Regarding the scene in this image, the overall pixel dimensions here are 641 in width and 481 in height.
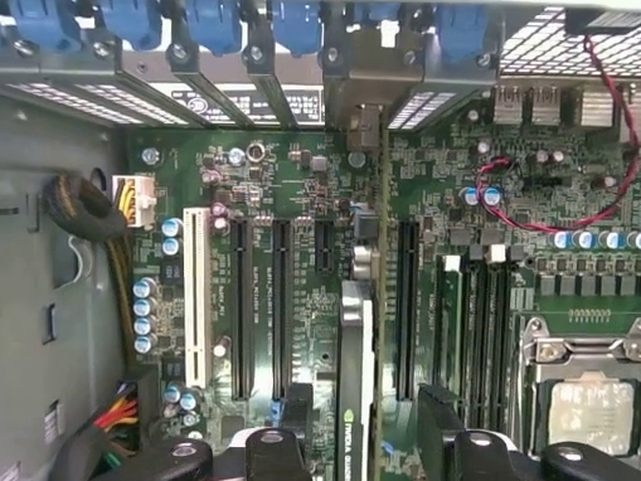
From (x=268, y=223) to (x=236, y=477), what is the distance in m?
0.162

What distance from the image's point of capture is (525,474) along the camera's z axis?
9.4cm

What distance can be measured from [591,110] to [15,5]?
21.1 cm

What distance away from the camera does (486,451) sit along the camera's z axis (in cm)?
9.6

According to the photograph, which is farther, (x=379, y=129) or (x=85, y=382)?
(x=85, y=382)

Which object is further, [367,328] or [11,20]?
[367,328]

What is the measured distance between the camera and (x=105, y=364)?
0.236 metres

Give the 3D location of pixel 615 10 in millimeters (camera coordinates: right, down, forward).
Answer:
(57, -45, 92)

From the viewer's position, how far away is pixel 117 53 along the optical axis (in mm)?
134

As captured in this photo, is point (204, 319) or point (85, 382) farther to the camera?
point (204, 319)

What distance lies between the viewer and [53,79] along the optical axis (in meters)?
0.143

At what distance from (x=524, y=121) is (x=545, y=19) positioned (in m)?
0.095

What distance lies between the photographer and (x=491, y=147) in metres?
0.239

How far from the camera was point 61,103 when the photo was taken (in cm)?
17.7

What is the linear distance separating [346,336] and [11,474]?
0.401 ft

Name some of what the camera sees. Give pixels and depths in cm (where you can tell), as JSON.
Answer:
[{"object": "motherboard", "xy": [548, 223]}, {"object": "blue latches", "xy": [213, 22], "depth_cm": 11.9}, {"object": "gpu", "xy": [357, 399], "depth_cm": 17.5}]

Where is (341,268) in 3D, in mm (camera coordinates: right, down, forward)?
(11, 14, 246)

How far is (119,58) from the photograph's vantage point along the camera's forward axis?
0.135 meters
